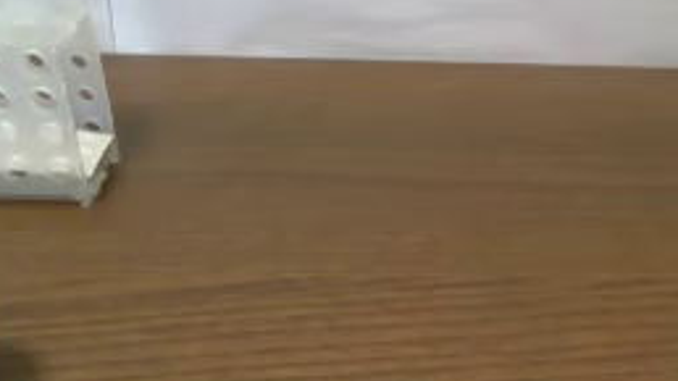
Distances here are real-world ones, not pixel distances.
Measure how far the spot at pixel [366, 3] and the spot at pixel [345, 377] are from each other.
0.329 m
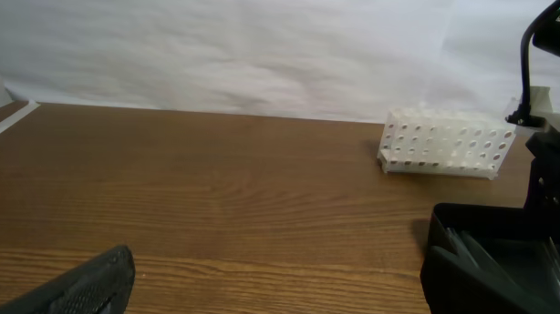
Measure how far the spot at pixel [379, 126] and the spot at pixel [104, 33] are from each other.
0.577 m
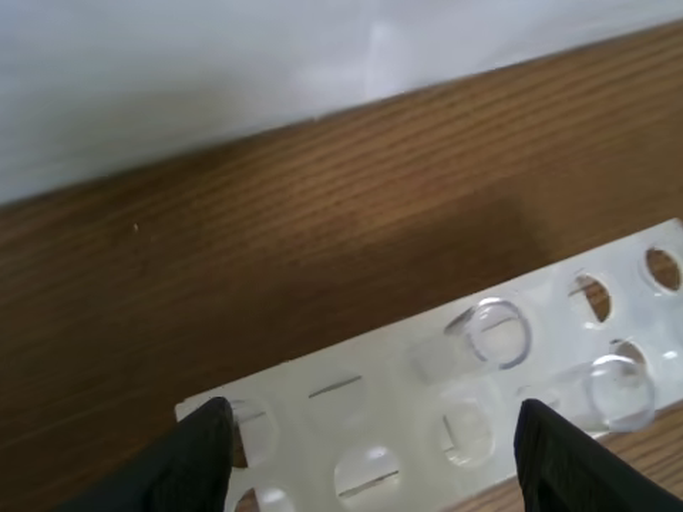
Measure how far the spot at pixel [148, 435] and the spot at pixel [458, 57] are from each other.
0.267 m
